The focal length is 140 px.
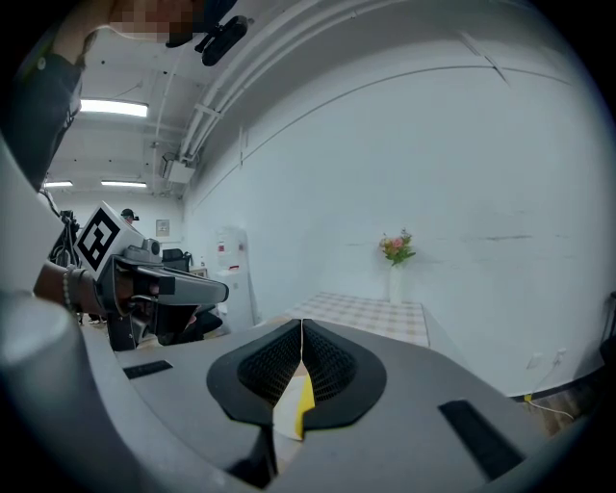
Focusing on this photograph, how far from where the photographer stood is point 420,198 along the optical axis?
0.593 metres

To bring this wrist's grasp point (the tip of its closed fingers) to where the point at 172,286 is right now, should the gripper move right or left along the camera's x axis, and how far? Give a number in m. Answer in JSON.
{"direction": "left", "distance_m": 0.126}

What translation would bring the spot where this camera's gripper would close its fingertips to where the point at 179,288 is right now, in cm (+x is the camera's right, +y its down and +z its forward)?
(-12.2, -1.1, 1.3)

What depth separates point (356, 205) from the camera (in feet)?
2.652

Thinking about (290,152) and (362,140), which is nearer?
(362,140)

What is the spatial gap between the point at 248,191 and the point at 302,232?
3.056 feet

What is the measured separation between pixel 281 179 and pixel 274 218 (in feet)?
1.129

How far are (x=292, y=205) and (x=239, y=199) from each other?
93.4 centimetres

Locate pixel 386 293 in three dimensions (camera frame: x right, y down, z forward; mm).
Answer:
(451, 254, 720)

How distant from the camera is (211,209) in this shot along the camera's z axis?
7.648 feet

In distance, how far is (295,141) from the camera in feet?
3.500

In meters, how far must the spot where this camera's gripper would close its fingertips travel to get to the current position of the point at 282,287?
1.190

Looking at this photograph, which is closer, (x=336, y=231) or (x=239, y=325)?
(x=336, y=231)

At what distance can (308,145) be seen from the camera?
3.256 feet

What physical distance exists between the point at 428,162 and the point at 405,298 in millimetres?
717

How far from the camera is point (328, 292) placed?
95.2 cm

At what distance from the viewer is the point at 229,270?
1.486 meters

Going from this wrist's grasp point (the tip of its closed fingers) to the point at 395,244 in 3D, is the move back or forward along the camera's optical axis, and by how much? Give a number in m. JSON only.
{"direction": "forward", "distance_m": 0.473}

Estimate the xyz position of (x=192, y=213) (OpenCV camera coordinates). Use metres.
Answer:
(-3.123, -0.943, 3.392)

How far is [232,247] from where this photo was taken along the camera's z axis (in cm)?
152.3

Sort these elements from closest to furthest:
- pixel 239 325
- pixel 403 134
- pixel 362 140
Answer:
pixel 403 134
pixel 362 140
pixel 239 325

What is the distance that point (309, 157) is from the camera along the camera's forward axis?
39.19 inches

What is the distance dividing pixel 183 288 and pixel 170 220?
21.137 ft

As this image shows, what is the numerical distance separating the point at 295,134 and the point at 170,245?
5867mm

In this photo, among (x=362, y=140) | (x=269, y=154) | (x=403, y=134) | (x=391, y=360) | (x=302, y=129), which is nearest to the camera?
(x=391, y=360)

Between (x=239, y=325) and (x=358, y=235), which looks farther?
(x=239, y=325)

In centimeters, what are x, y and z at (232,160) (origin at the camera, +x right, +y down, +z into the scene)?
(-104.6, -126.3, 180.0)
